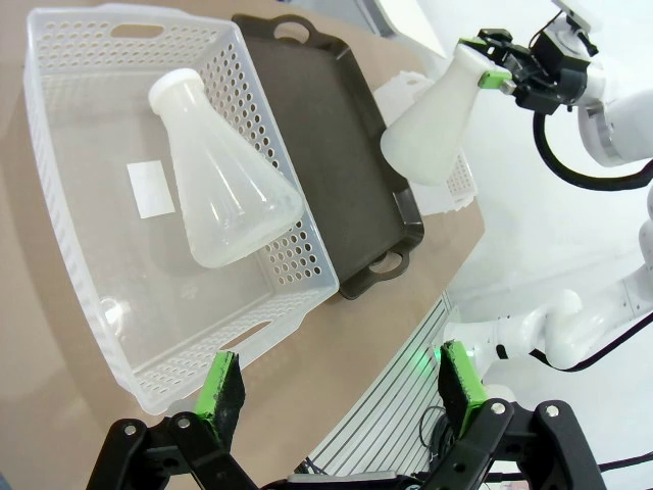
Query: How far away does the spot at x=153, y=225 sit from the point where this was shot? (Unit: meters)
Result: 0.295 meters
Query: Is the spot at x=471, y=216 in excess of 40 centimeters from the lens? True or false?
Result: true
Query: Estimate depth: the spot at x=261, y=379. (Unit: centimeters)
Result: 34.8 centimeters
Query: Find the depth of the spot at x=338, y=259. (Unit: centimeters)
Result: 47.7 centimeters
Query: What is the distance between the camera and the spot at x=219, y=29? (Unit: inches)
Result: 12.1 inches
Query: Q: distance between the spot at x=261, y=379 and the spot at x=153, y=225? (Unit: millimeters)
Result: 180 millimeters
